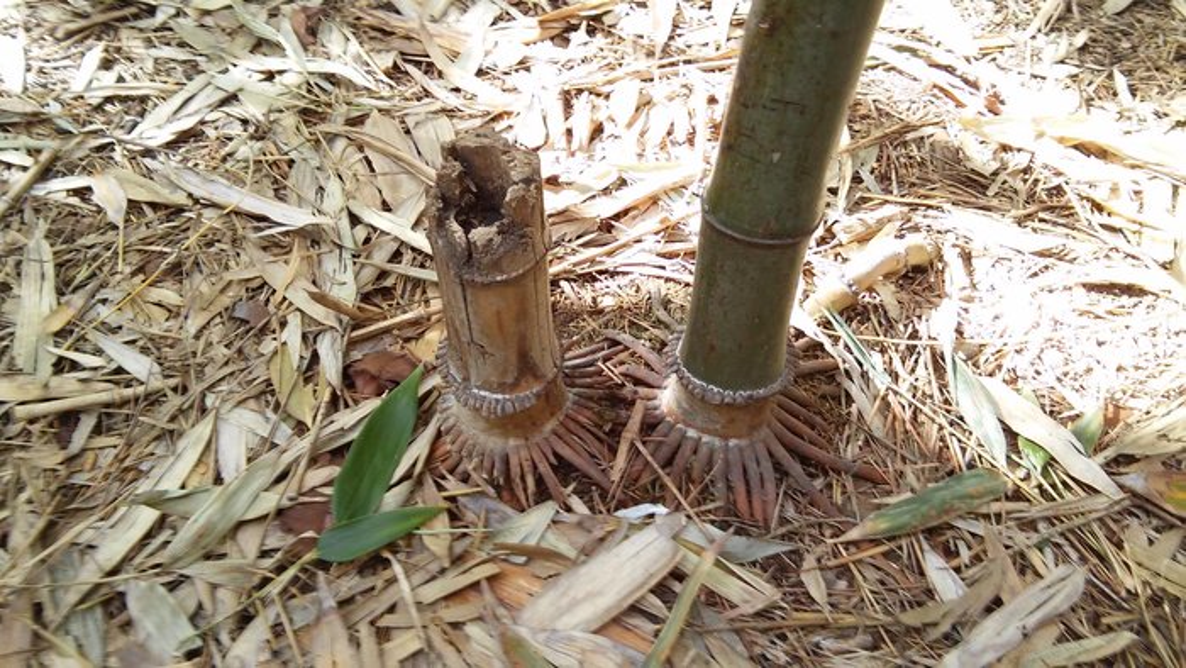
1. Can you tell if the green bamboo leaf at 932,506 is more than 20 in away from the camera?
Yes
2. Camera-to-spot at 1134,334 range in inches?
Somewhere near 31.4 in.
3. From the green bamboo leaf at 932,506, how far is the dried bamboo leaf at 138,516 in inches?
Somewhere around 19.2 in.
